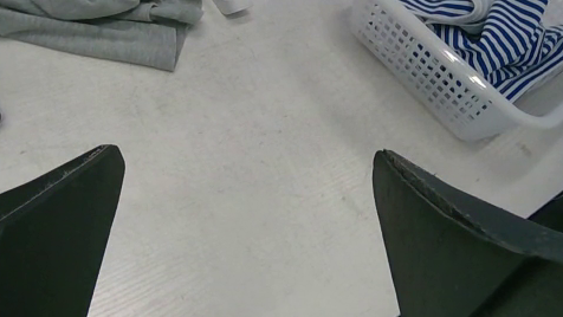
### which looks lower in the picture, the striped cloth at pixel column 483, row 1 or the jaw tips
The jaw tips

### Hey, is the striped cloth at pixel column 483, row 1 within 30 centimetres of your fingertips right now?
Nope

